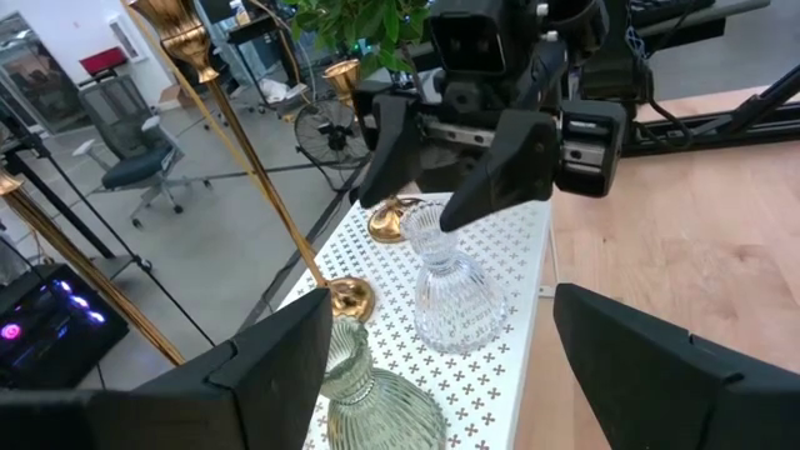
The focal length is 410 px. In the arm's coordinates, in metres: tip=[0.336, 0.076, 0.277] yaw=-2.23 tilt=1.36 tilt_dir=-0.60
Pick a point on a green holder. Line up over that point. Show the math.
Green holder: at (375, 400)
Going straight down, the gripper lands: below the picture
Error right in the picture ~ -0.054 m
Error up in the picture ~ 0.042 m
Picture right, in the arm's axes = (cos(yaw), sin(yaw)) = (cos(-2.23), sin(-2.23)) = (-0.612, -0.790)
Picture up, in the arm's axes = (-sin(yaw), cos(yaw)) = (0.790, -0.612)
Move = error right * picture right + error up * picture up = -0.054 * (-0.612, -0.790) + 0.042 * (0.790, -0.612) = (0.066, 0.017) m
Target = tip + move = (0.336, 0.076) + (0.066, 0.017) = (0.402, 0.093) m
Distance to move = sqrt(0.066**2 + 0.017**2) = 0.068 m
Lined up before moving (within 0.02 m)? 0.068 >= 0.02, so no
